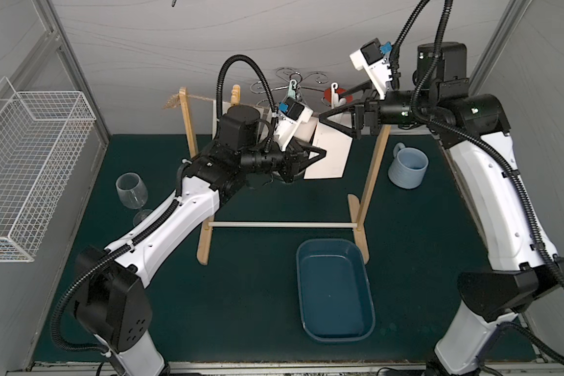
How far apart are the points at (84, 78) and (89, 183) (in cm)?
32.9
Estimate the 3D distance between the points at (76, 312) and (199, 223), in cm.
20.0
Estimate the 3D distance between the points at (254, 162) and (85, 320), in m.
0.351
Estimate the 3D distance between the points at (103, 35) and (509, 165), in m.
0.980
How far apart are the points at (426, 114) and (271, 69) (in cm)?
59.2
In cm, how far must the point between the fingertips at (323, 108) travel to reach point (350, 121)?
8.7
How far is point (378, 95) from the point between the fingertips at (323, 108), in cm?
11.0
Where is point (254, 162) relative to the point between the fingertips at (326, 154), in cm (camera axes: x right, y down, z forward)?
-14.3, 1.7, -7.0
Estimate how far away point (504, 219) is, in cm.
46.4
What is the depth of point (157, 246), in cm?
48.0
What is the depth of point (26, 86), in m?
0.797
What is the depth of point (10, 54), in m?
0.799
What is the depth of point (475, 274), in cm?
50.3
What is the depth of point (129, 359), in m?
0.539
